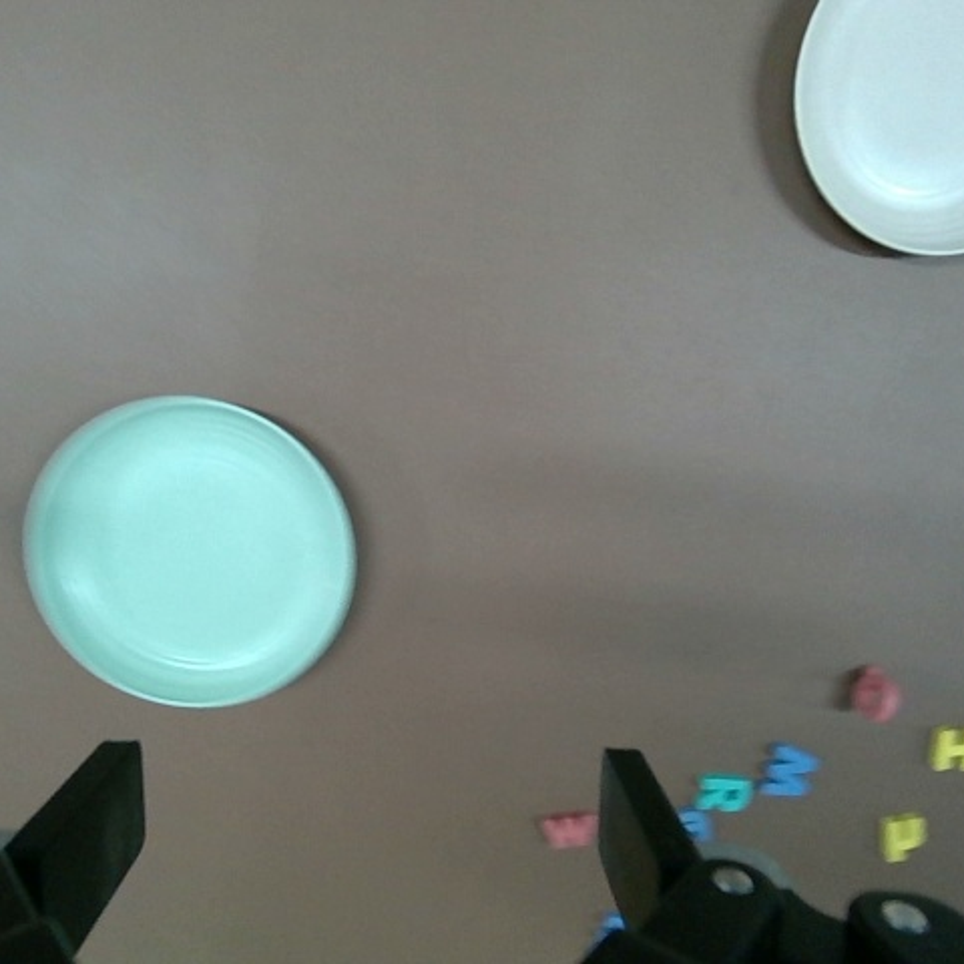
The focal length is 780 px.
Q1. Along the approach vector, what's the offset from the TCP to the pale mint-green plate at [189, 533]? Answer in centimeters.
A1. 34.2 centimeters

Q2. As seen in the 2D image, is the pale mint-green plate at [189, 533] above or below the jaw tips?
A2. above

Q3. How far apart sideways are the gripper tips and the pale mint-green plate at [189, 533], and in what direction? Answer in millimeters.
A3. left: 141 millimeters

